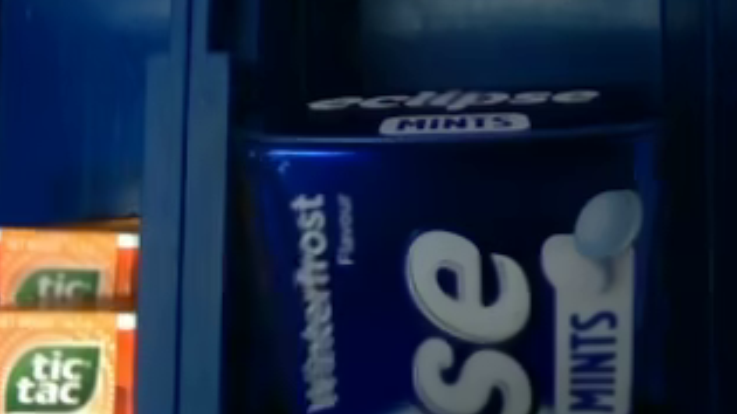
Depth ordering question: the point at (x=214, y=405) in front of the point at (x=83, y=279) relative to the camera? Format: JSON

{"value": true}

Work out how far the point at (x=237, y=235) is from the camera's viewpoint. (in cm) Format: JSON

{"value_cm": 13.2}

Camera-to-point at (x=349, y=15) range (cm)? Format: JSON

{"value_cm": 19.3}

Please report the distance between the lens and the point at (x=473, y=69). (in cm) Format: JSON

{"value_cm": 19.5}

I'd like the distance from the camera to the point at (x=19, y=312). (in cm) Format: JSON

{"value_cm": 17.6}

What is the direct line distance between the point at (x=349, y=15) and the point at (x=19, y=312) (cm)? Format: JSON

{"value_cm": 10.0}

